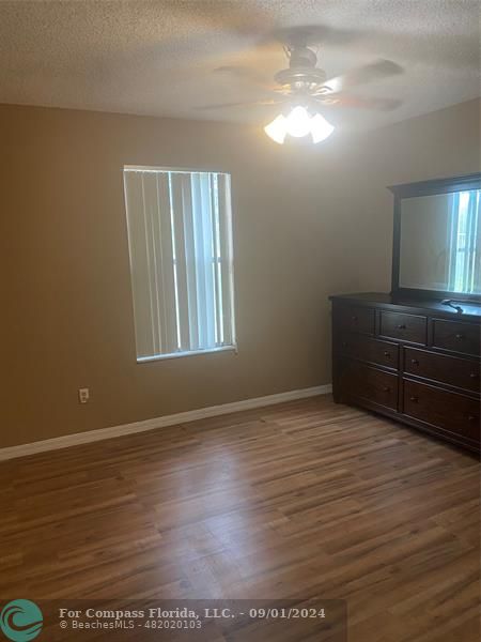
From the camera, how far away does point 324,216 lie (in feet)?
14.3

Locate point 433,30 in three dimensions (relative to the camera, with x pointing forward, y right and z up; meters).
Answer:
(2.21, 0.93, 1.39)

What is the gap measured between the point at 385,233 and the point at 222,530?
304cm

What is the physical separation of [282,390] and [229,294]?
3.51 feet

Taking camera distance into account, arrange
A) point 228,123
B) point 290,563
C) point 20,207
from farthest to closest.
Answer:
1. point 228,123
2. point 20,207
3. point 290,563

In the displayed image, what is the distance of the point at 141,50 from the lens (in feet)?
7.62

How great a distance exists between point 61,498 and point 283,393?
87.2 inches

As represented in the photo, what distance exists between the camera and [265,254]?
162 inches

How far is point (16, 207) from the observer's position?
3.19 m

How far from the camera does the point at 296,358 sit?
441 centimetres

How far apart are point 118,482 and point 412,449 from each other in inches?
80.0

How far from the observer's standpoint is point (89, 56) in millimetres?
2363

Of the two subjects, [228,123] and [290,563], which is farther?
[228,123]

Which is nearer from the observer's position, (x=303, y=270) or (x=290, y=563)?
(x=290, y=563)

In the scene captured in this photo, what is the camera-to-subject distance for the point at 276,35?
222cm

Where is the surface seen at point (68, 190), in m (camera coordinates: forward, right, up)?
(3.32, -1.23, 0.93)

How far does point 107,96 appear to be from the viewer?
9.91ft

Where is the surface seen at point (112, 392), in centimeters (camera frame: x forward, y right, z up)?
(364, -101, -56)

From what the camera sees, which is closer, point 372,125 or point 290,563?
point 290,563

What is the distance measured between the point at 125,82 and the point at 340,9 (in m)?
1.37

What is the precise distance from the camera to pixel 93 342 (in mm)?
3525

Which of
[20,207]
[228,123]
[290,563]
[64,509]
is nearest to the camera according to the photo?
[290,563]

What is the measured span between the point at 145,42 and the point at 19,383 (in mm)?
2393
